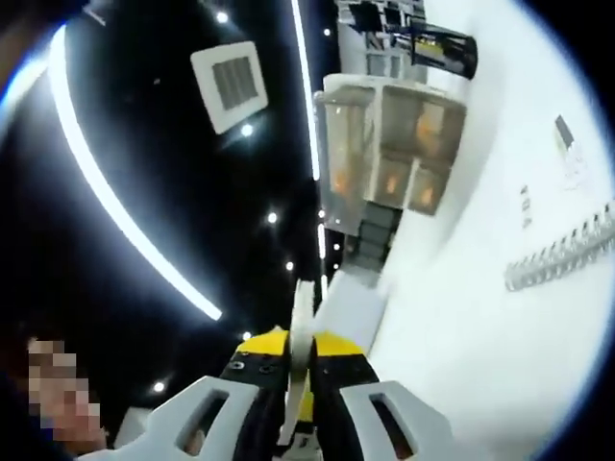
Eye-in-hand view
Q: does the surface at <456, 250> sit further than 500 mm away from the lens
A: No
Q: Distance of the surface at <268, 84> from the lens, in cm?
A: 242.3 cm
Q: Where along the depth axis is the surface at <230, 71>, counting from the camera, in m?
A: 1.445 m
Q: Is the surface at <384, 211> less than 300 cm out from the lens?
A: No
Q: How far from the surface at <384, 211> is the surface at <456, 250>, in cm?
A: 566.7 cm
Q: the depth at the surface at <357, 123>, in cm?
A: 19.6 cm
